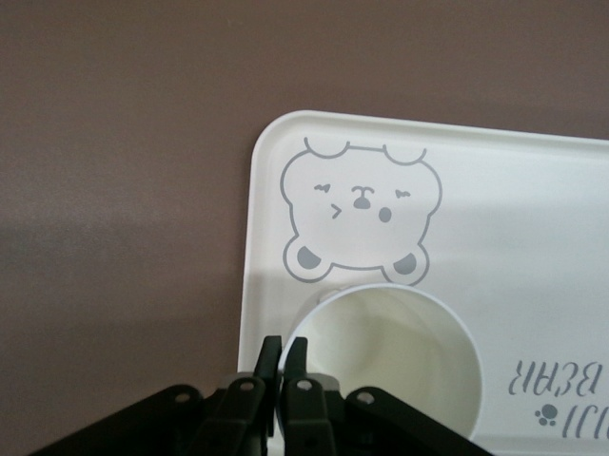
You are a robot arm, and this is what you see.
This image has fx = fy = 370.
The point at (142, 245) is how far from the camera? (Unit: millimetres) -> about 227 millimetres
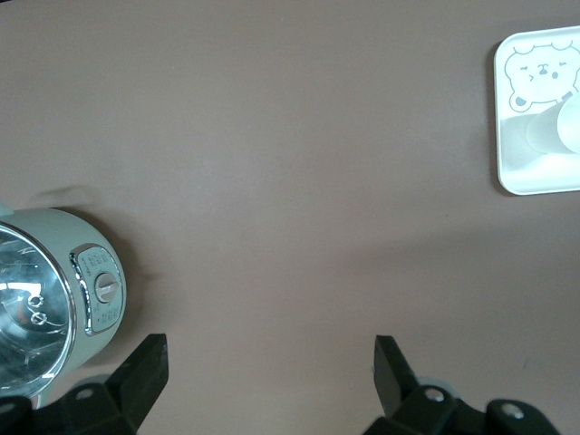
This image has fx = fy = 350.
The point at (109, 109) is how far from the camera? (Unit: millimetres) -> about 531 millimetres
